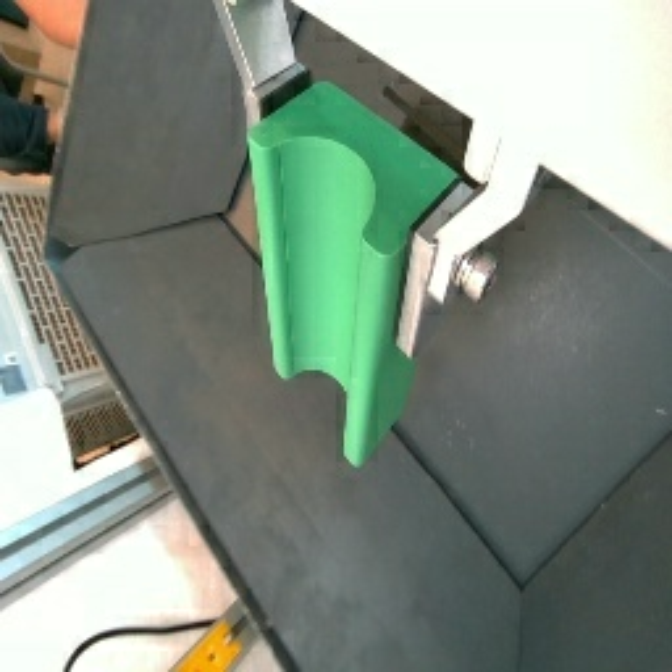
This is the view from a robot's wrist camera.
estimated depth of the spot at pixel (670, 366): 34 cm.
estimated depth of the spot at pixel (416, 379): 46 cm.
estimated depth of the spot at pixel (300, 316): 18 cm.
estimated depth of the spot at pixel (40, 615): 40 cm.
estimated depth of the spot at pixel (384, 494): 45 cm.
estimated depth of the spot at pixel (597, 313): 37 cm.
